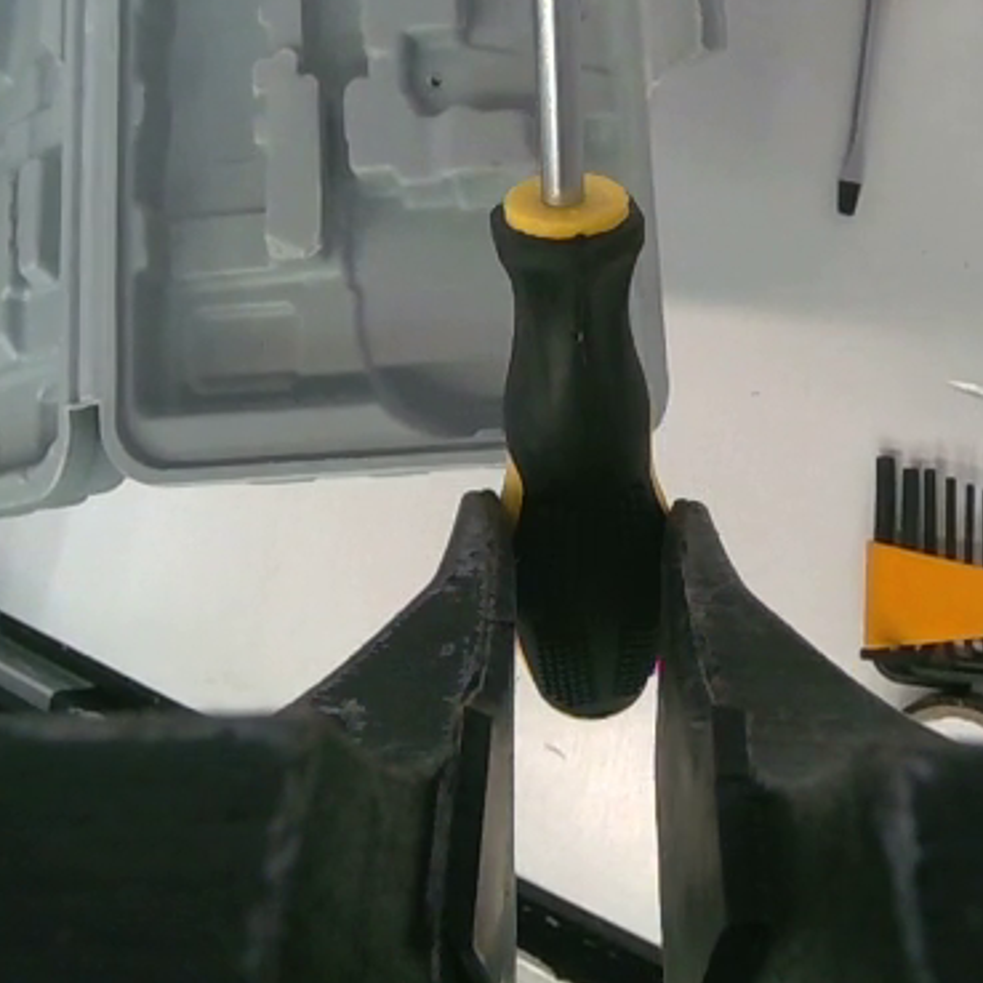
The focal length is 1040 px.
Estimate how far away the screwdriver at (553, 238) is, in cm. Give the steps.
Actual size: about 1.7 cm
Endpoints: (496, 243), (642, 232)
Size in the image = sqrt((642 - 496)^2 + (243 - 232)^2) = 146 px
Depth = focal length * actual size / size in the image = 1040 * 1.7 / 146 = 12.1 cm
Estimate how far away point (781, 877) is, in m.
0.050
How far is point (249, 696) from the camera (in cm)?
39.4
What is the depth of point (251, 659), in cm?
39.5
